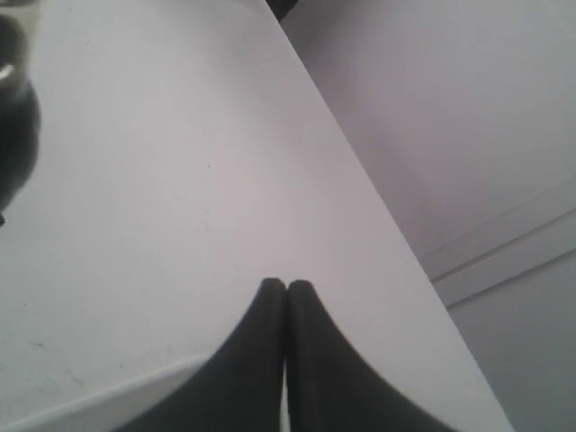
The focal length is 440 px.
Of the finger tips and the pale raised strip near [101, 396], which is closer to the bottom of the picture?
The pale raised strip near [101, 396]

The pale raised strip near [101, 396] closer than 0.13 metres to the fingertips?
No

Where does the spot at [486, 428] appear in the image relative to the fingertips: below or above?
Below

